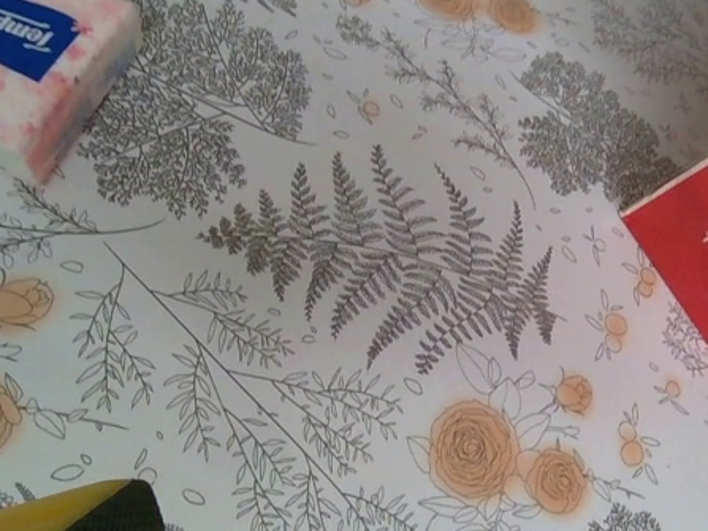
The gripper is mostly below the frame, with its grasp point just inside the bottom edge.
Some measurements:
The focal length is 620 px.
### Lateral offset, tool tip to the pink tissue pack? Use centimetres.
left by 14.4

### Advance the TCP 20 centimetres along its approach direction: would it remain short of the pink tissue pack? (yes/no)
no

### vertical offset, wrist-cam image, gripper line to the pink tissue pack
Use centimetres.
up by 5.4

